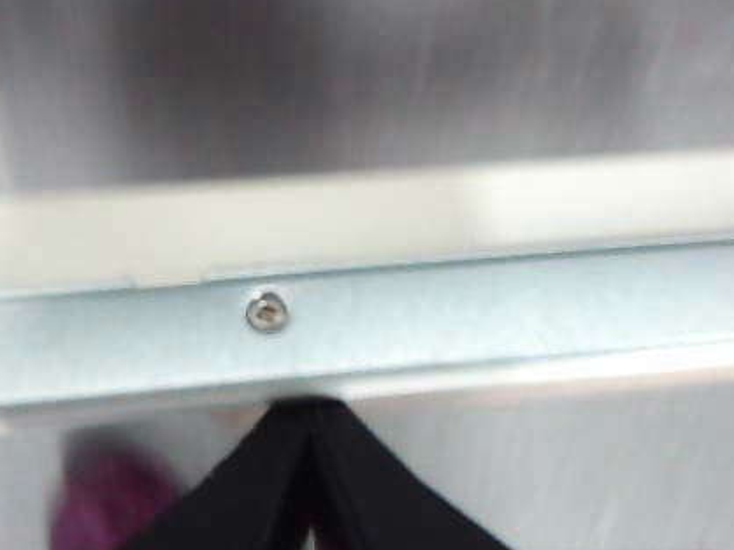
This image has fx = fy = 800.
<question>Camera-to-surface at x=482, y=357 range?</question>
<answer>12.2cm</answer>
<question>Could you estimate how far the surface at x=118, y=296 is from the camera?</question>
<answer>11.7cm</answer>
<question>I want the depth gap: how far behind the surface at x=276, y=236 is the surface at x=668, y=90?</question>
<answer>12.9cm</answer>
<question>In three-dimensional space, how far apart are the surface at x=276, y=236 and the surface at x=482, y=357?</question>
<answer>4.2cm</answer>
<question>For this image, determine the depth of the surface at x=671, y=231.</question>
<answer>15.6cm</answer>
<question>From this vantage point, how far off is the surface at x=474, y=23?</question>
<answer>25.9cm</answer>
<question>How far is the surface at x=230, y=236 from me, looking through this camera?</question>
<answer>13.8cm</answer>
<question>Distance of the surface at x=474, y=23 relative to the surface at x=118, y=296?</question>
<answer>18.0cm</answer>
